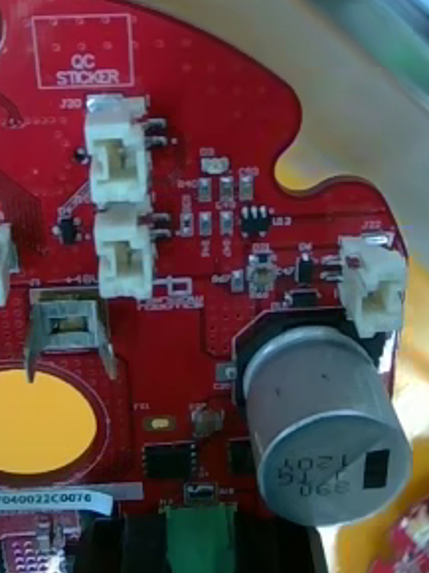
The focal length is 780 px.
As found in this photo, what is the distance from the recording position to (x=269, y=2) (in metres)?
0.212

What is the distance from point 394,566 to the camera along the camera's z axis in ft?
0.928

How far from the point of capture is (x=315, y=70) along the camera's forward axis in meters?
0.222

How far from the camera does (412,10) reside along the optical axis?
211 mm

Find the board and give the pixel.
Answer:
(64, 236)

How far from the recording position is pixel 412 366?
26.4 centimetres
